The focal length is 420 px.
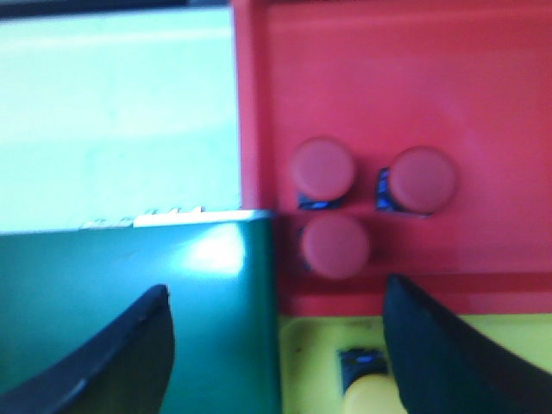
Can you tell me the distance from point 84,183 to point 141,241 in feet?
0.360

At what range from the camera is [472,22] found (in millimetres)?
324

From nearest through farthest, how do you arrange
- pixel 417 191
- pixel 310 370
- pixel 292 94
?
pixel 417 191
pixel 310 370
pixel 292 94

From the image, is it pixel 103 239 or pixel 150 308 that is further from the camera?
pixel 103 239

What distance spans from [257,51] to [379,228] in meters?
0.153

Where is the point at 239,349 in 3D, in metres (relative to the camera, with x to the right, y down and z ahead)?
(-0.019, 0.084, 0.236)

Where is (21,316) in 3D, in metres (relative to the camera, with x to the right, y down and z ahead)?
(-0.142, 0.068, 0.242)

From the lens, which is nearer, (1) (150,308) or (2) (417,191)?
(1) (150,308)

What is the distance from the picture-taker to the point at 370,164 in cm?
31.4

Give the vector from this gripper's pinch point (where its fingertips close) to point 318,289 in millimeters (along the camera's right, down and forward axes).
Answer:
(27, 30, 168)

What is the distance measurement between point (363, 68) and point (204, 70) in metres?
0.122

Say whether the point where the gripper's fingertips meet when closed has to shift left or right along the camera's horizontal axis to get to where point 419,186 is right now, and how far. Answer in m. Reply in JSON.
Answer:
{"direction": "right", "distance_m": 0.078}

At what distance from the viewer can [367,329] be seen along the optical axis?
0.301 meters

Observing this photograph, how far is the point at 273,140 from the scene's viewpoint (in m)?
0.312

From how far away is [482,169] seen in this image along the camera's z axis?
1.018 ft

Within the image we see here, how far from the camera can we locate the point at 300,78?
0.324m

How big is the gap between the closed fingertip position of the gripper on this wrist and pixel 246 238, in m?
0.127

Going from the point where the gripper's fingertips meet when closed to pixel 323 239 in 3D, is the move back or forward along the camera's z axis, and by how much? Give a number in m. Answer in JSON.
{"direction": "forward", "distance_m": 0.117}

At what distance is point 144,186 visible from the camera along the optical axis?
0.320 metres

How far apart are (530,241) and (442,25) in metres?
0.171

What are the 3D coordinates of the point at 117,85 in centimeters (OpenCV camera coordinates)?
(-12.2, -8.7, 33.4)

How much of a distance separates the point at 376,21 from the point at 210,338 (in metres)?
0.259

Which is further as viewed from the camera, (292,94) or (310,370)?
(292,94)

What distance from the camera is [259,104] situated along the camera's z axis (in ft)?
0.969

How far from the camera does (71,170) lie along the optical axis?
0.324m

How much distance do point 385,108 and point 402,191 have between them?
0.105m

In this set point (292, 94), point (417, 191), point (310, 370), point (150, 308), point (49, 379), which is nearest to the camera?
point (49, 379)
